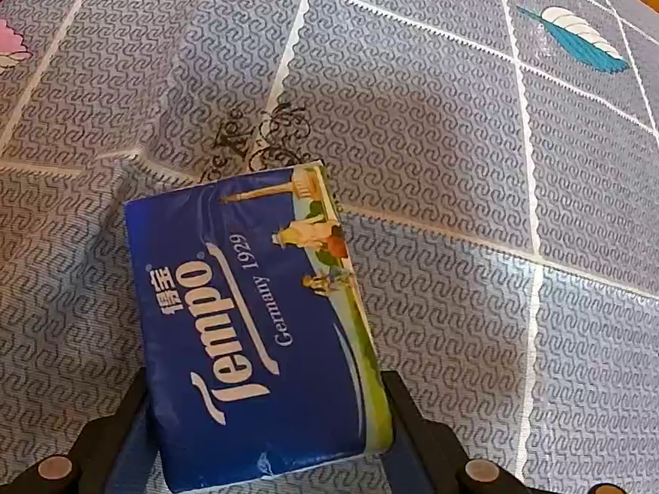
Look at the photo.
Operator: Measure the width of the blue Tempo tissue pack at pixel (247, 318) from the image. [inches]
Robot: ~2.0 in
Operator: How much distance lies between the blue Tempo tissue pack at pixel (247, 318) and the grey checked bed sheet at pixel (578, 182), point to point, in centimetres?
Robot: ~15.6 cm
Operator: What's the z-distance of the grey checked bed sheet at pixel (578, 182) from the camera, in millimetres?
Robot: ~163 mm
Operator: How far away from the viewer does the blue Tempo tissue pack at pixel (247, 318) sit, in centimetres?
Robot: ~10.1 cm
